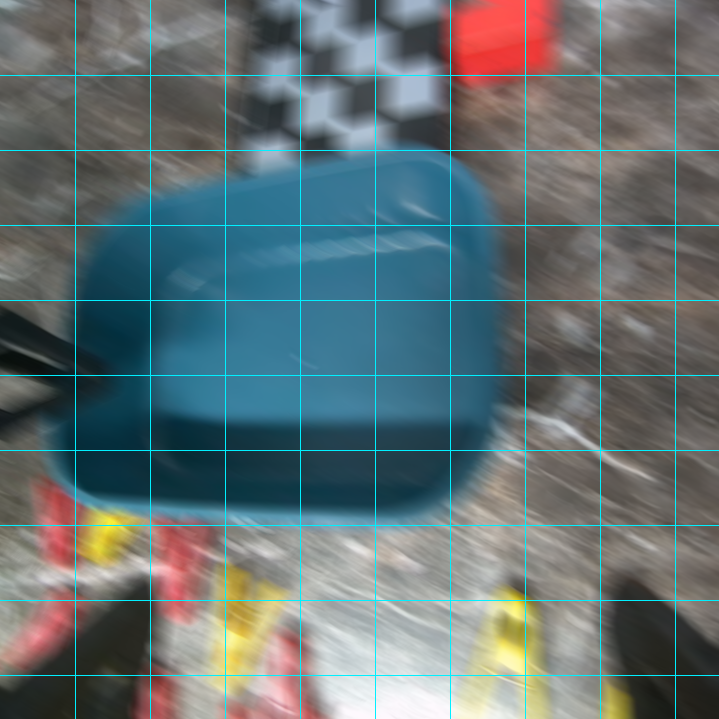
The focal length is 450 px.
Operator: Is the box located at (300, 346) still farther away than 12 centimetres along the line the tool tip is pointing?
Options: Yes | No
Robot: Yes
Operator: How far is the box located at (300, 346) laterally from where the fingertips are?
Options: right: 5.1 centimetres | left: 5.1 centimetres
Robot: left: 5.1 centimetres
